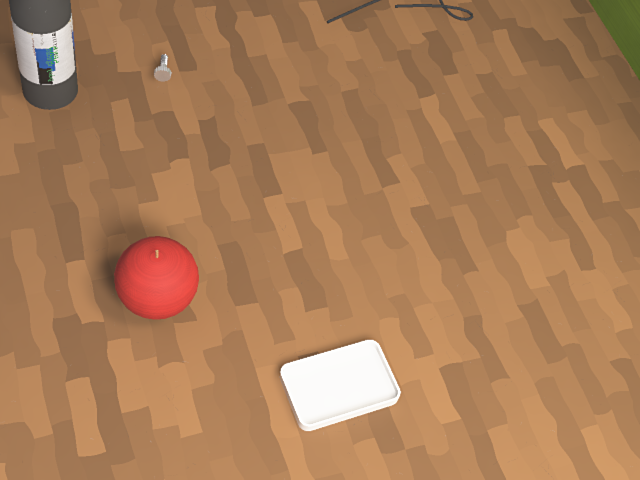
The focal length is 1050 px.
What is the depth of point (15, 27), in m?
1.06
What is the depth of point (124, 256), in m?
0.98
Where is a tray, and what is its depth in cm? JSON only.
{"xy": [339, 385], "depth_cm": 100.0}
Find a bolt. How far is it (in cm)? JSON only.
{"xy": [162, 70], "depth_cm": 117.3}
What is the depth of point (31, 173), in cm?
109.3
